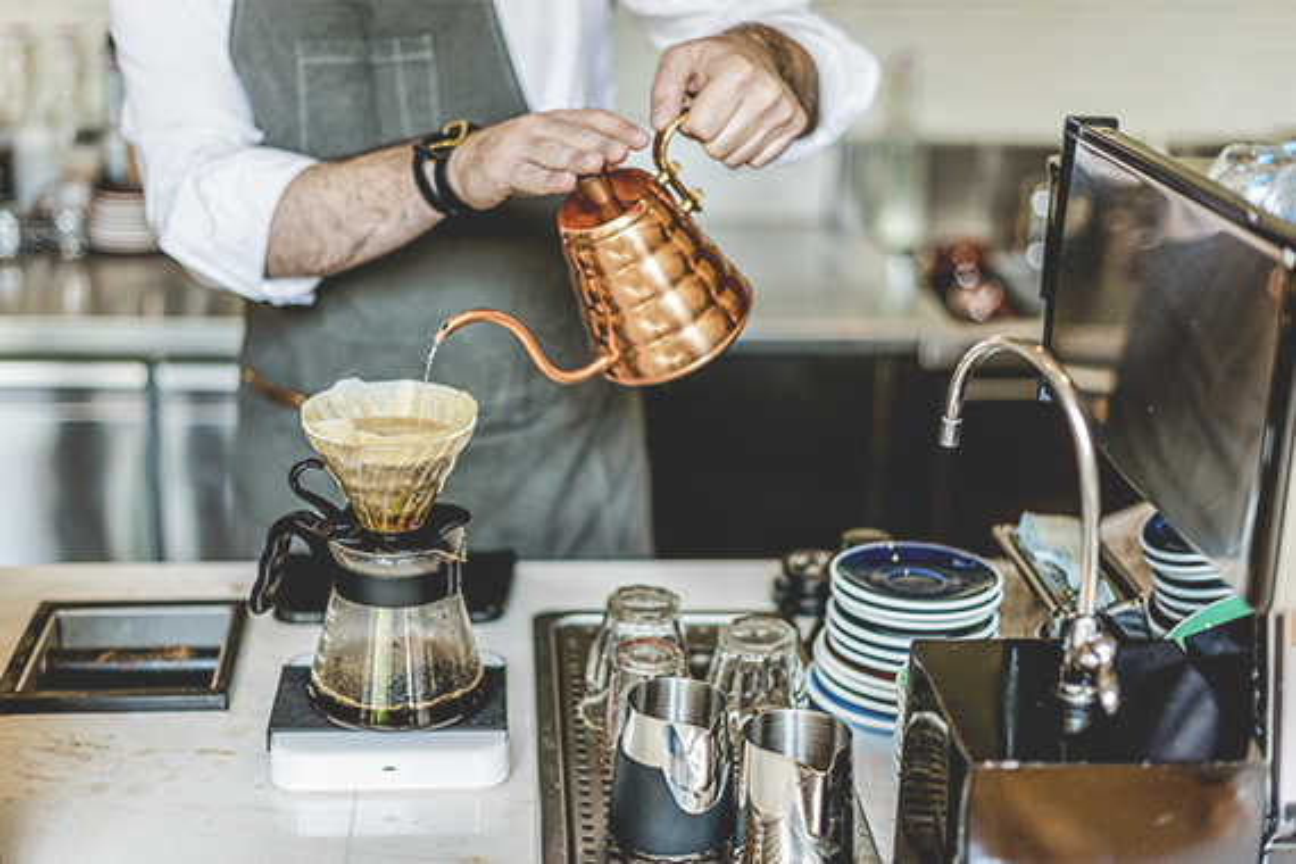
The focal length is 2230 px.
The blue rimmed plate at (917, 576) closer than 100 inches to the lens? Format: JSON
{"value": true}
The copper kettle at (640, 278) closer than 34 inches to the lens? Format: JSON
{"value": false}
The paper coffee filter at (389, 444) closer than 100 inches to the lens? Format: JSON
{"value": true}
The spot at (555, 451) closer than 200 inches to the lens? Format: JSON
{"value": true}
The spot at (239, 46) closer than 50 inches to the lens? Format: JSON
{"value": false}
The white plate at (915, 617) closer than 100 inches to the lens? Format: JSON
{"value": true}
